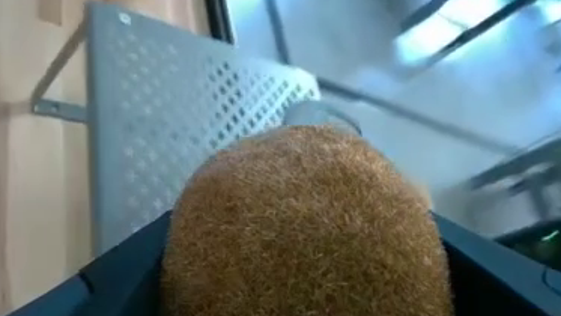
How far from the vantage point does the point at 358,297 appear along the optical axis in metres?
0.071

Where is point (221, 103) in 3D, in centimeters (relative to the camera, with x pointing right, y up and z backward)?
(-4.4, 4.1, -36.2)

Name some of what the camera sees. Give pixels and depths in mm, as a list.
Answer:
- brown kiwi (306, 270): 72 mm

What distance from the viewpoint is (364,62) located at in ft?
8.627

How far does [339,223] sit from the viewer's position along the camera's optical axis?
0.074 meters

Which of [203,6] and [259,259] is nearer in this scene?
[259,259]

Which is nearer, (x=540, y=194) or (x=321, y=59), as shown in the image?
(x=321, y=59)

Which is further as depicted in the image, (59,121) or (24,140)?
(59,121)

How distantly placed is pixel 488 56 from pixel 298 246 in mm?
4468

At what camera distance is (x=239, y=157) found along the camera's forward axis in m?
0.086

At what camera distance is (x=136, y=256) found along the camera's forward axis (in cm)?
8.0

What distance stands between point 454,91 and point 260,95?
3.148m

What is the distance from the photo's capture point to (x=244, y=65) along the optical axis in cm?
39.9

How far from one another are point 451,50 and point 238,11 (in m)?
2.073

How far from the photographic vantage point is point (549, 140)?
105.51 inches

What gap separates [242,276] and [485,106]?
3.790m

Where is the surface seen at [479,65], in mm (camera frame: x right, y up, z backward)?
(1540, 720, -3856)

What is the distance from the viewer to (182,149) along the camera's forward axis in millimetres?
318
